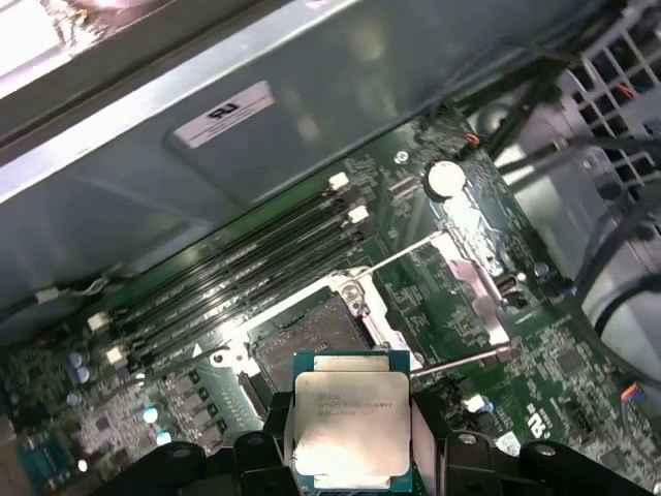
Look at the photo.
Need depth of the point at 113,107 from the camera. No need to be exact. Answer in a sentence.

From the viewpoint of this photo, the point at 113,107 is 8 centimetres away.

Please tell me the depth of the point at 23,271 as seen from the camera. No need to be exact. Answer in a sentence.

The point at 23,271 lies at roughly 15 centimetres from the camera.

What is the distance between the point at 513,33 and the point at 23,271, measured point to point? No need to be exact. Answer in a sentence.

The Euclidean distance from the point at 513,33 to the point at 23,271 measures 24 centimetres.

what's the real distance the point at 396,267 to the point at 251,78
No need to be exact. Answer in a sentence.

The actual distance between the point at 396,267 and the point at 251,78 is close to 14 centimetres.

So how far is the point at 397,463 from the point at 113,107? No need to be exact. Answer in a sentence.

A straight line from the point at 397,463 to the point at 113,107 would be 15 centimetres long.

